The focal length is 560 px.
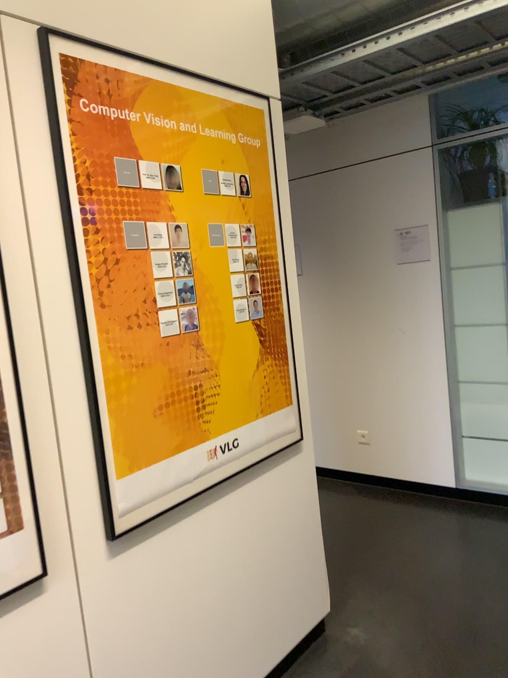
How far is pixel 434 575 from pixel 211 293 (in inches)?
72.3

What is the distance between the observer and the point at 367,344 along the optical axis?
3732 mm

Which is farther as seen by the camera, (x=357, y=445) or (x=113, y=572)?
(x=357, y=445)

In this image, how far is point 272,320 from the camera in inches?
80.6

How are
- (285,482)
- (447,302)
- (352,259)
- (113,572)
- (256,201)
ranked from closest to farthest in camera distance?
(113,572), (256,201), (285,482), (447,302), (352,259)

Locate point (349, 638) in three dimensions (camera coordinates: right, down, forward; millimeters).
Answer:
(391, 1243, 2281)

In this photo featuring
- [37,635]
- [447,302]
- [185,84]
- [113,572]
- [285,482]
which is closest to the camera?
[37,635]

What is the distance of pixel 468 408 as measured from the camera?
11.5ft

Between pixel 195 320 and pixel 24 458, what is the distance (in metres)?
0.66

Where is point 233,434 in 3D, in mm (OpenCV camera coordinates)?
(-67, 342, 1870)

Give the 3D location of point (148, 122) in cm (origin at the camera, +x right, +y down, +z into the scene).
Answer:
(-30, -60, 161)

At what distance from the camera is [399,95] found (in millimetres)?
2938

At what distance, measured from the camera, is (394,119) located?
3432 millimetres

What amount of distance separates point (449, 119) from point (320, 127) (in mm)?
816

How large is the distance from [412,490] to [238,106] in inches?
108

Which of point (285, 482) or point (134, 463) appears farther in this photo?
point (285, 482)

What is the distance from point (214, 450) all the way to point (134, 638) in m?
0.57

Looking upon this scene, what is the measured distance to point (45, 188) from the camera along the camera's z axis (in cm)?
137

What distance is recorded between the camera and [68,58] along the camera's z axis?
55.6 inches

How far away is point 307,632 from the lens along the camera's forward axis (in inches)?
88.0

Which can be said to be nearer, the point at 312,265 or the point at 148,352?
the point at 148,352

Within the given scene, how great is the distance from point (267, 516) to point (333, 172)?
2.44 meters

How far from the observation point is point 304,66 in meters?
2.38
